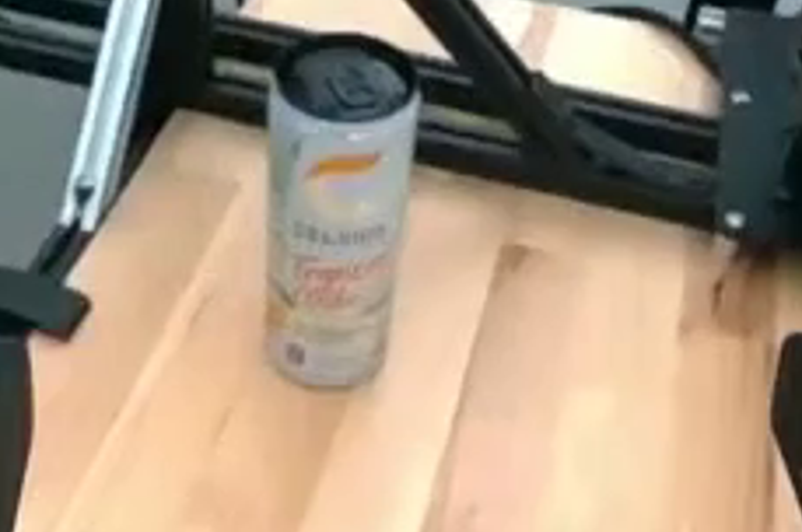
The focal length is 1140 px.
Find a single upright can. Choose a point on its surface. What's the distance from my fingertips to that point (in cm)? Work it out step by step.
Where the fingertips would meet: pixel (417, 372), depth ≈ 10.9 cm
Single upright can: pixel (337, 211), depth ≈ 43.3 cm
Forward = object depth - fingertip depth = 43.3 - 10.9 = 32.4 cm
Right of the fingertips ≈ 0.1 cm
Down from the fingertips ≈ -0.6 cm
Total distance = sqrt(forward^2 + right^2 + down^2) = sqrt(32.4^2 + 0.1^2 + (-0.6)^2) = 32.4 cm
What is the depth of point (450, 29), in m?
0.561
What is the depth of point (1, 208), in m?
1.692
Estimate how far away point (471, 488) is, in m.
0.475
